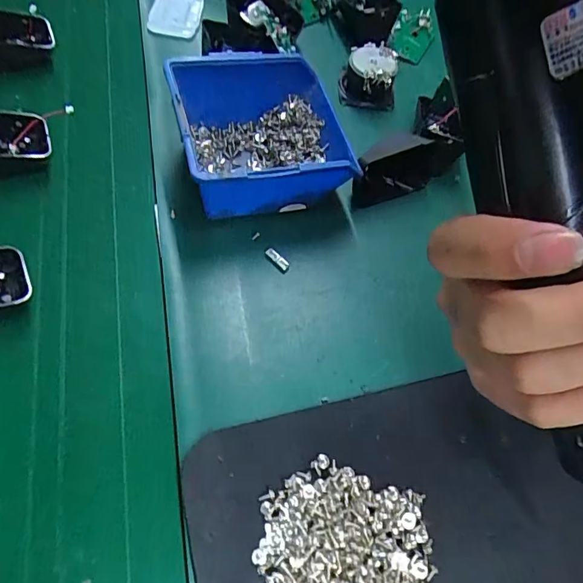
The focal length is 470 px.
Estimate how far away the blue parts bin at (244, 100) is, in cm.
34.4
